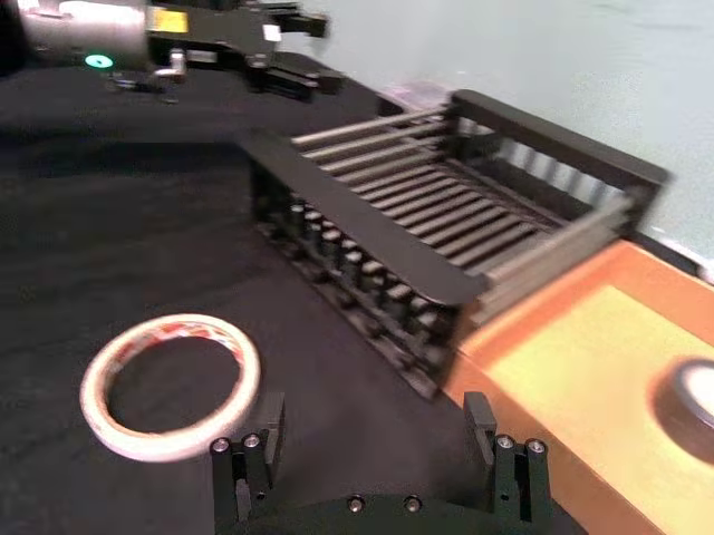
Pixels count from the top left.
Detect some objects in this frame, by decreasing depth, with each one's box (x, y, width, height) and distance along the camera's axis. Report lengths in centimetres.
black dish rack: [241, 90, 427, 307], 38.1 cm
orange box: [445, 242, 269, 293], 29.0 cm
white tape roll: [80, 314, 180, 149], 22.1 cm

